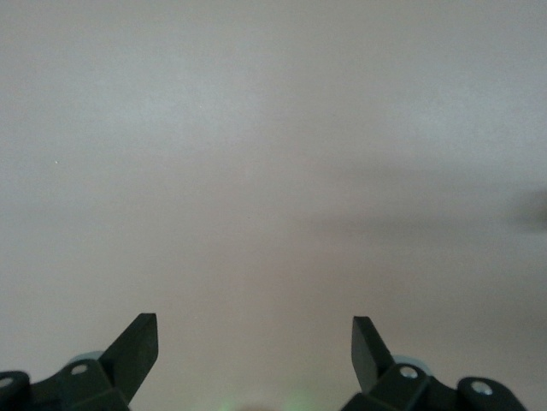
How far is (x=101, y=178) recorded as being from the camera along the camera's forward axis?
612mm

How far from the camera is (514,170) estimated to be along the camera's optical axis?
23.25 inches

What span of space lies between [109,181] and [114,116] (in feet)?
0.384

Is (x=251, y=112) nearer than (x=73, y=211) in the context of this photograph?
Yes

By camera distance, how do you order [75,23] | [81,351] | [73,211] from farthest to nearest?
[81,351]
[73,211]
[75,23]

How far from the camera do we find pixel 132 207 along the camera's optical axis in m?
0.623

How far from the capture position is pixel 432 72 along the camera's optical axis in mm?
558

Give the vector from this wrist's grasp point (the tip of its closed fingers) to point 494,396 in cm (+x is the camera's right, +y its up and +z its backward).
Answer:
(7.2, 1.0, 7.2)

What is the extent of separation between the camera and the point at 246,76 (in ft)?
1.860

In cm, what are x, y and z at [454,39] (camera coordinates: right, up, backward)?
(29.7, 28.2, -54.7)

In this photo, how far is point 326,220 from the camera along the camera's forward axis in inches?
24.37

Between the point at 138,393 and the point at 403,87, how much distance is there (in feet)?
2.663

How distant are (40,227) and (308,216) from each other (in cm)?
51.8

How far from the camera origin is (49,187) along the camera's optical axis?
0.618m

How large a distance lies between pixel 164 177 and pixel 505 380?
80.1 centimetres

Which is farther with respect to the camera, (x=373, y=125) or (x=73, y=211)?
(x=73, y=211)

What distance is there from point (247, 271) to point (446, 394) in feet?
1.828

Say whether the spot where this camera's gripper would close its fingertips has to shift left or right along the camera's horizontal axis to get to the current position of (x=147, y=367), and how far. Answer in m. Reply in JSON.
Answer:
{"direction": "left", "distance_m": 0.044}

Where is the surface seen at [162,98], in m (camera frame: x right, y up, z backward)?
(-0.199, 0.194, -0.578)

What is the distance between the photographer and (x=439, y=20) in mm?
541

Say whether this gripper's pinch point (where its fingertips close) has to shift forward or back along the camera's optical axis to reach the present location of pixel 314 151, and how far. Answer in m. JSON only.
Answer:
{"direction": "forward", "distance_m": 0.428}

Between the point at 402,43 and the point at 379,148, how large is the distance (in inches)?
6.91

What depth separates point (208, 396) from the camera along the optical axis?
71.1cm

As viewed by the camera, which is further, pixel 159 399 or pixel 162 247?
pixel 159 399

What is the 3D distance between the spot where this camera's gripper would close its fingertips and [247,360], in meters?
0.585

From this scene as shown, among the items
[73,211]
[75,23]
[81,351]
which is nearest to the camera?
[75,23]

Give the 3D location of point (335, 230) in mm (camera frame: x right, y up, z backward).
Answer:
(111, -41, -623)
